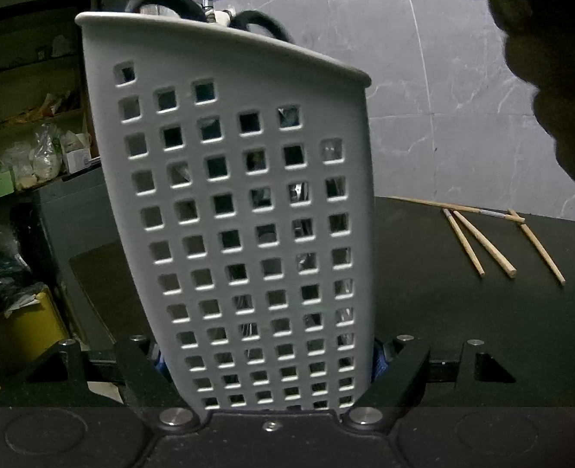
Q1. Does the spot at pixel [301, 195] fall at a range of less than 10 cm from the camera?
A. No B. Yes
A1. B

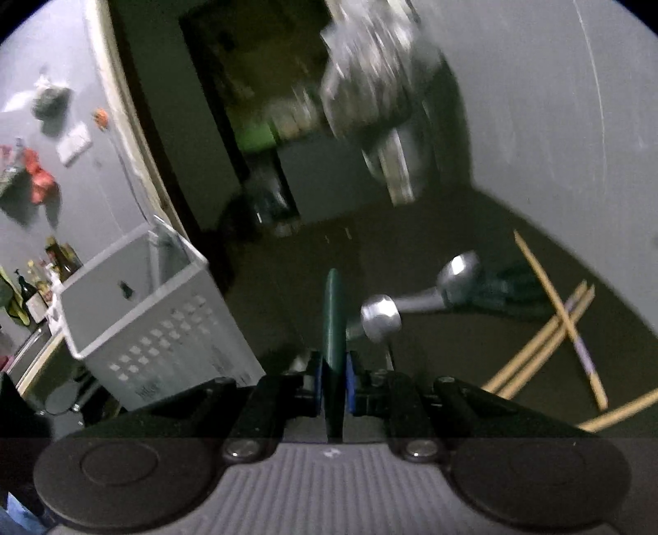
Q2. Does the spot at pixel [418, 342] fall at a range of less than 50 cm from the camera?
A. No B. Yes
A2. B

